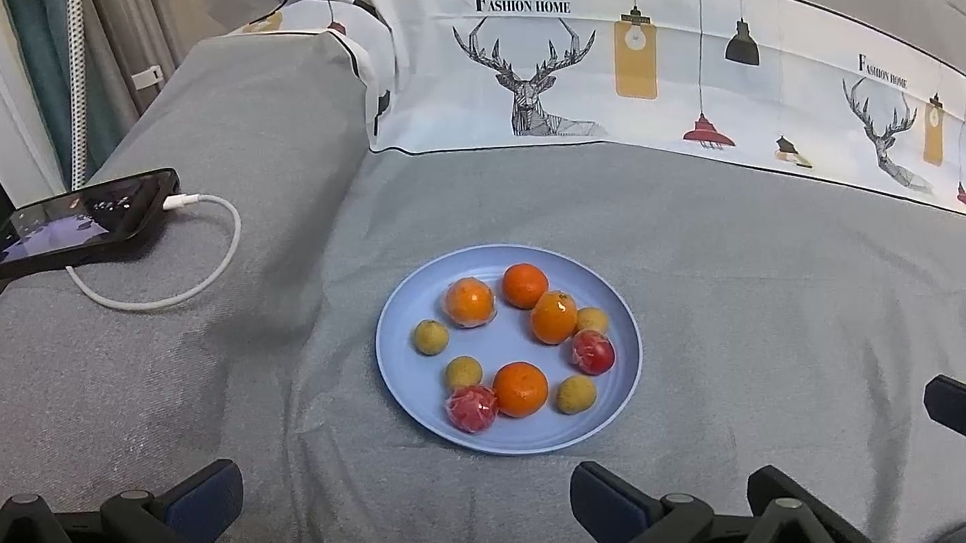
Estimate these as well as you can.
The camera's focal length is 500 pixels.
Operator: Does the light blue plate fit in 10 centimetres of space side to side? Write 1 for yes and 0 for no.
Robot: 0
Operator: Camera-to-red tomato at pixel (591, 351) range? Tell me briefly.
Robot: About 34.7 centimetres.
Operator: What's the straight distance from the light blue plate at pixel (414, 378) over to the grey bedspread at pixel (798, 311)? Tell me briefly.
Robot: They're about 36.8 centimetres apart.
